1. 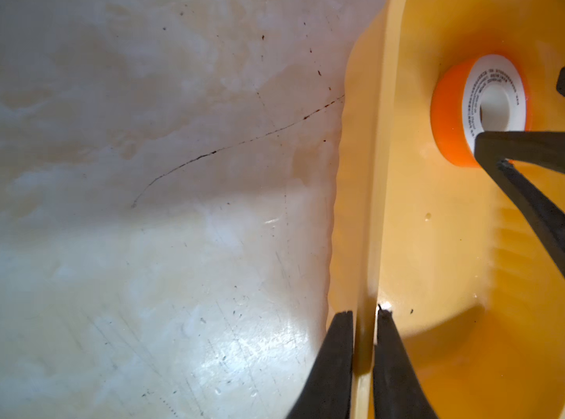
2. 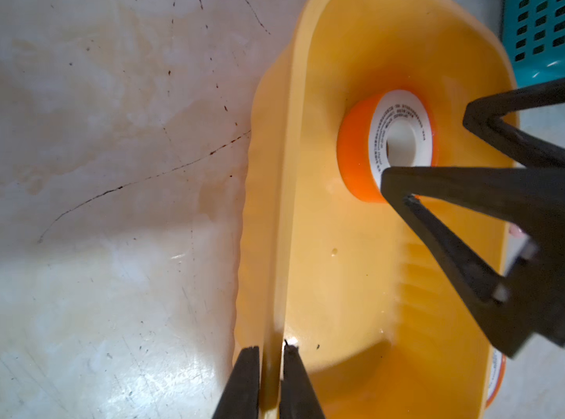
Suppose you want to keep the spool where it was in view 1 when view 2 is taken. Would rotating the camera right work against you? yes
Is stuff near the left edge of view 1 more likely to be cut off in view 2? yes
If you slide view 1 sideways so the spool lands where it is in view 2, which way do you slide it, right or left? left
